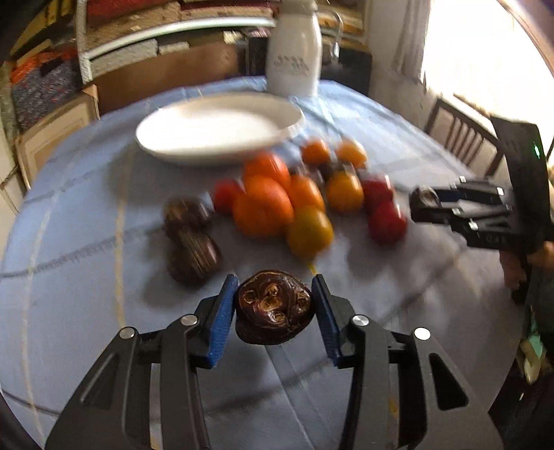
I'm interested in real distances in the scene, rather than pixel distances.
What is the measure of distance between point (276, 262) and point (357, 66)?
1.648m

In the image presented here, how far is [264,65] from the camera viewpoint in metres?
0.979

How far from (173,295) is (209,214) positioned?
0.248 ft

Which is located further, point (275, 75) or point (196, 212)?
point (275, 75)

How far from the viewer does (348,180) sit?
0.630 ft

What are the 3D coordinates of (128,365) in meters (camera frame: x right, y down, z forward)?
(-0.047, 0.045, 0.046)

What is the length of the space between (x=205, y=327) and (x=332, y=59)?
2168 mm

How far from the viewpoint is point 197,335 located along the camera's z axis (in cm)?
7.0

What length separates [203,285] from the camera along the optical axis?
0.490 feet

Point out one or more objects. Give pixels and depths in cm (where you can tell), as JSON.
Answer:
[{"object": "blue tablecloth", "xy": [86, 311]}, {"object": "knobbly dark brown fruit", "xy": [273, 307], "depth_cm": 9.7}]

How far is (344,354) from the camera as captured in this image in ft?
0.200

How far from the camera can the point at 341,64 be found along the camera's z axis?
135.5 cm

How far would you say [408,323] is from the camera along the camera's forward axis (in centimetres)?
13.1

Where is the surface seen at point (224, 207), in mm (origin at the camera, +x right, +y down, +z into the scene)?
(-44, -19, 186)

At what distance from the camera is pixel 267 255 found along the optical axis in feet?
0.559

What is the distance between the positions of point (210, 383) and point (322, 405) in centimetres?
7.2

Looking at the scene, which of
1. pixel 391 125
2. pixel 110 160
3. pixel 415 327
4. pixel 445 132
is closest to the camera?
pixel 415 327

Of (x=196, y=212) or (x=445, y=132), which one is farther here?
(x=445, y=132)
